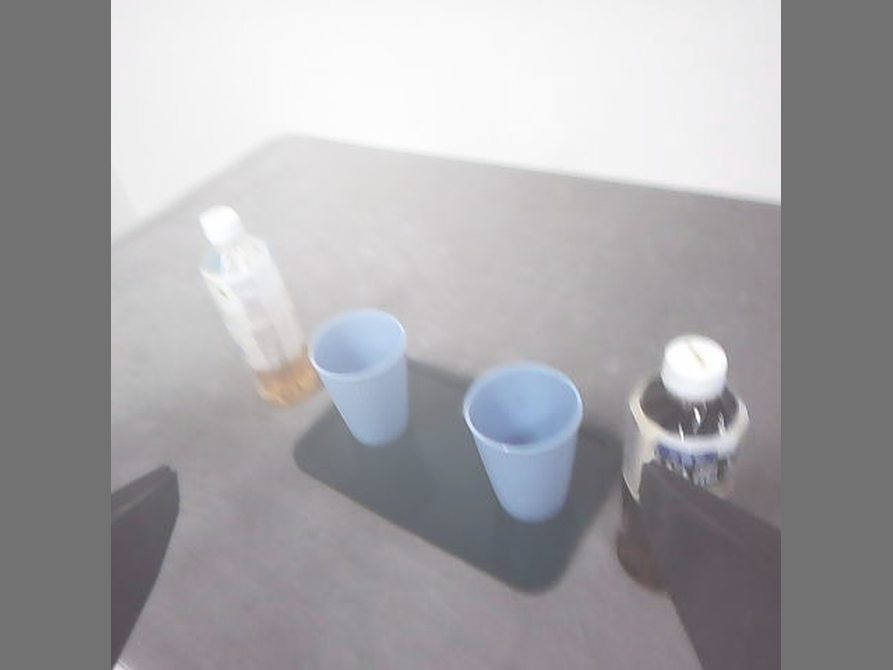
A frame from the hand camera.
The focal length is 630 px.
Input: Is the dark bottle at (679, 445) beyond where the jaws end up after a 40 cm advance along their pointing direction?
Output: No.
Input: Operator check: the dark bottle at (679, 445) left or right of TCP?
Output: Right, that's it.
